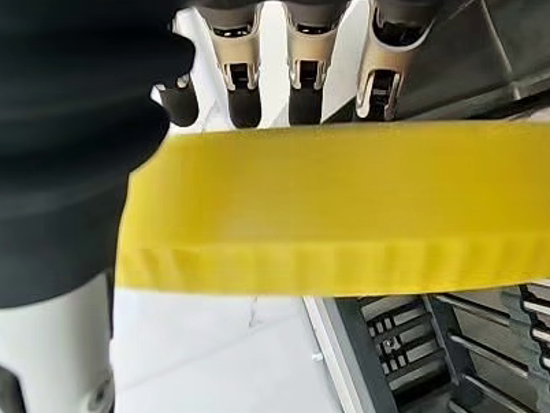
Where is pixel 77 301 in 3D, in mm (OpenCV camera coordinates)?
(-31, 15, 68)

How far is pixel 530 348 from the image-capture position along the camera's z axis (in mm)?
267

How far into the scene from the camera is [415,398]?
1.186 ft

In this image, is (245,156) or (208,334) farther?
(208,334)

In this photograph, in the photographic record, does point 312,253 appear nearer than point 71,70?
No

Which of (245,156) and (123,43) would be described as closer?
(123,43)

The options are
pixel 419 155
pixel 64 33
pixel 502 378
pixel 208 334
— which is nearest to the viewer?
pixel 64 33

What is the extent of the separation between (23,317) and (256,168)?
0.263 ft

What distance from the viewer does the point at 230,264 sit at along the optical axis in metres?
0.136

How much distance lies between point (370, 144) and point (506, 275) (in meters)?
0.060

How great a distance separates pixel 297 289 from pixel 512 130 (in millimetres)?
82

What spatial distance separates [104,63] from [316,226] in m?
0.086

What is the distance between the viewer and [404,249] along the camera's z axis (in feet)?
0.418

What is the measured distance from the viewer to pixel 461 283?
136 millimetres

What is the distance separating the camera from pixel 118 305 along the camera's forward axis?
1.564 ft

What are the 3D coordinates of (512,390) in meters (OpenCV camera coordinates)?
(0.169, 0.131, 0.319)

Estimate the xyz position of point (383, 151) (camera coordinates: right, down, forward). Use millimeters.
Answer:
(33, -17, 129)

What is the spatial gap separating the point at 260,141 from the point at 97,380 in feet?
0.266

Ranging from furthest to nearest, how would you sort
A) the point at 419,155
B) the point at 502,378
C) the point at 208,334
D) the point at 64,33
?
the point at 208,334 > the point at 502,378 > the point at 419,155 > the point at 64,33

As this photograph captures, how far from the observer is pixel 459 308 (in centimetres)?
33.8

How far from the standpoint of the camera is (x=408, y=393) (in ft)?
1.182

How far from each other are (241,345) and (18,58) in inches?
19.36

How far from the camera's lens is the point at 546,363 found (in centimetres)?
26.0
